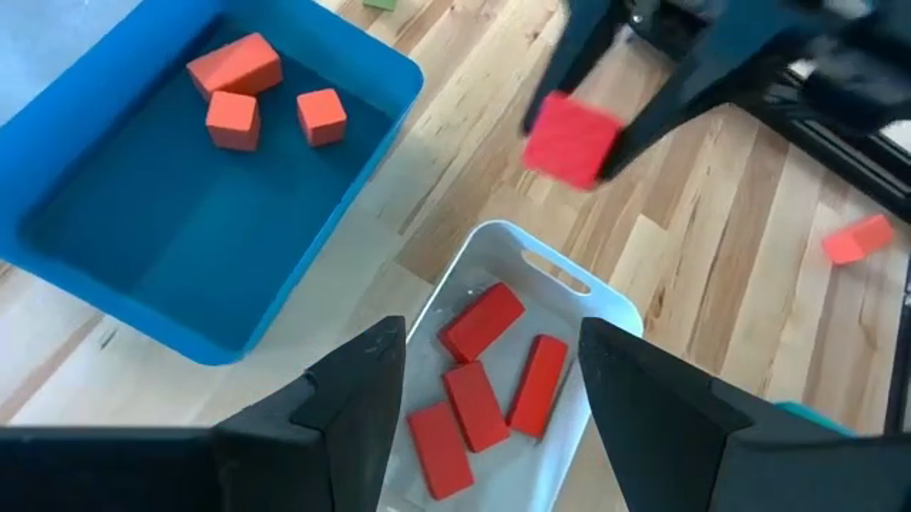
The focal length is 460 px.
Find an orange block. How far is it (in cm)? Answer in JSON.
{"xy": [238, 68], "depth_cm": 34.3}
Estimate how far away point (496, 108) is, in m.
0.433
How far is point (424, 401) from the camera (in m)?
0.341
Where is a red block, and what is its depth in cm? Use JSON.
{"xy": [533, 403], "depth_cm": 34.7}
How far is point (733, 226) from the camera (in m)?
0.468
